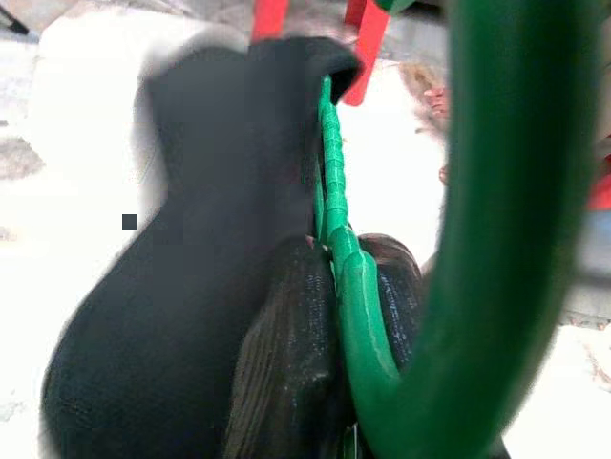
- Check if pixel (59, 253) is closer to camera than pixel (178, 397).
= nope
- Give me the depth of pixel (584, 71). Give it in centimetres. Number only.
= 3.5
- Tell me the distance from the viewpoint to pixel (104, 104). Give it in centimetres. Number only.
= 84.4
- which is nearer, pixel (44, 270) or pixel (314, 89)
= pixel (314, 89)
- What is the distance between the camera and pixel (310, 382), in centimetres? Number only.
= 4.9
